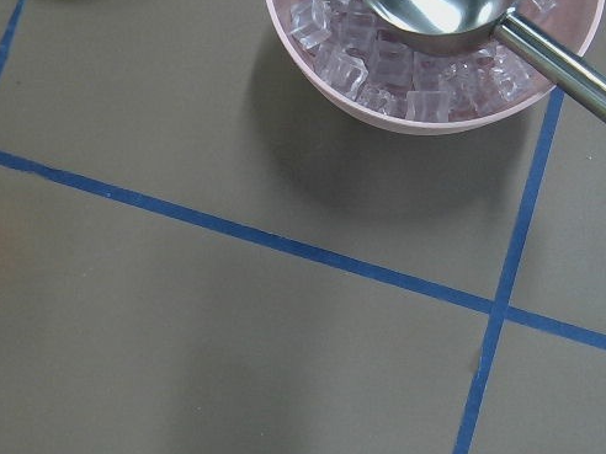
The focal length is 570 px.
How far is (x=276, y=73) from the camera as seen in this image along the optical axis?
1.389ft

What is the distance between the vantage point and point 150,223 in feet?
1.356

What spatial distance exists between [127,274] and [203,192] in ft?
0.259

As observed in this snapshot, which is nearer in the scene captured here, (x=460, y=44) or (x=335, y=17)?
(x=460, y=44)

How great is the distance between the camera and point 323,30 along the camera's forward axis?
0.372 meters

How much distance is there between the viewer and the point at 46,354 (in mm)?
405

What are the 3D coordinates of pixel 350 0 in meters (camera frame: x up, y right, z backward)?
(0.149, 0.031, -0.374)

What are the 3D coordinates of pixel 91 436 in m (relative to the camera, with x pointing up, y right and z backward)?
(-0.143, -0.144, -0.396)

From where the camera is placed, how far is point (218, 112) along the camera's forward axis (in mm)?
421

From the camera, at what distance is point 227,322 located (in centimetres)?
40.2

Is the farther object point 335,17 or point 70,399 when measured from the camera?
point 70,399

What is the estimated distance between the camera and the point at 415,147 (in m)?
0.411

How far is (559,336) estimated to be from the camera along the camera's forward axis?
389mm

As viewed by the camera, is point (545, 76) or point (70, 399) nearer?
point (545, 76)

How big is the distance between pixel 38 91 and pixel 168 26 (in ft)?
0.349

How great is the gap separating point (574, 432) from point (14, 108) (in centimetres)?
46.0

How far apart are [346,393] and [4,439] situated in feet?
0.775

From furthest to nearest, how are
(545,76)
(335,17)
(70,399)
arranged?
(70,399)
(335,17)
(545,76)

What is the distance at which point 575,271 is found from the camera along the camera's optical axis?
394 mm

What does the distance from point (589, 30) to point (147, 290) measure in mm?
328

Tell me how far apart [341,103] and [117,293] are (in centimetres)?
20.9

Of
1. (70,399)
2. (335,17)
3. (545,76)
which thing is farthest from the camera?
(70,399)

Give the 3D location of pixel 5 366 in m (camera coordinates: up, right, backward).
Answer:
(-0.097, -0.206, -0.405)
